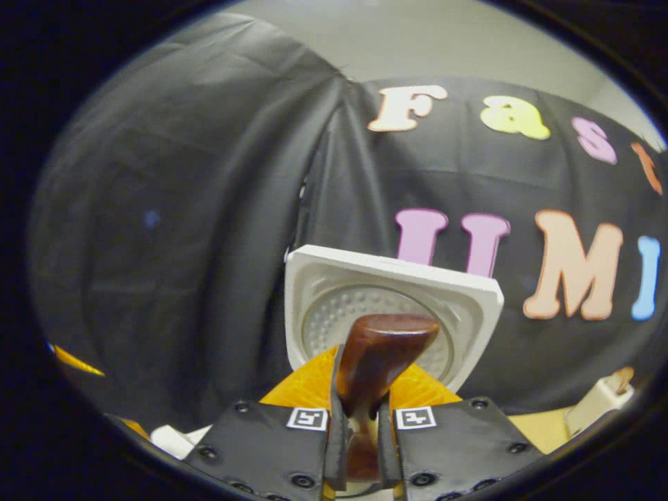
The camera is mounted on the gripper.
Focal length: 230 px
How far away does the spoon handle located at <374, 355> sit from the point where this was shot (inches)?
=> Along the camera's viewing axis, the spoon handle located at <374, 355> is 2.6 inches out.
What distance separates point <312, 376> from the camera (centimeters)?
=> In camera coordinates, point <312, 376> has a depth of 9.6 centimeters.
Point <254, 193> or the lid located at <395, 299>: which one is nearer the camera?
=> Comparing point <254, 193> with the lid located at <395, 299>, the nearer to the camera is the lid located at <395, 299>.
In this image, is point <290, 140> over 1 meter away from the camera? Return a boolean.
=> false
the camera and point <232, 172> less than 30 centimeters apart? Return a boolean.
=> false
